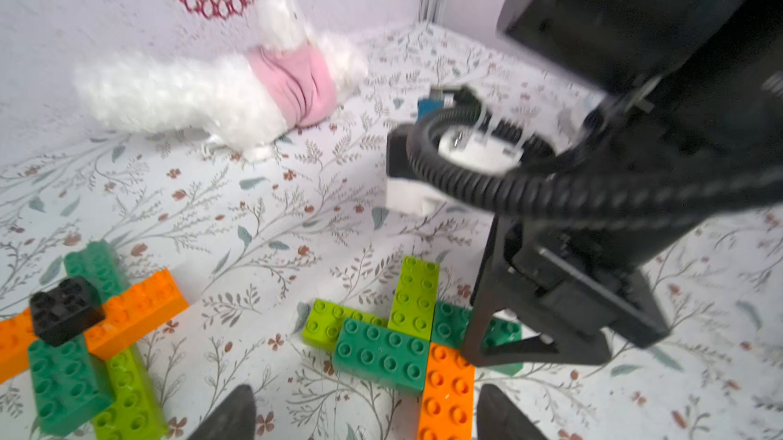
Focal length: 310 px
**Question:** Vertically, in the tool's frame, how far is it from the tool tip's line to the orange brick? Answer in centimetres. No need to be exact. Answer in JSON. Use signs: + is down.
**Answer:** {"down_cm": 10}

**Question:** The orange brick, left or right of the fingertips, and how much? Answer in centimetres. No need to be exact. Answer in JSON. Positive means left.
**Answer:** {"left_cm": -5}

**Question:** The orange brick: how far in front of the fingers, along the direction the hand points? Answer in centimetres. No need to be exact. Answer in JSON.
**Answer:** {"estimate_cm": 7}

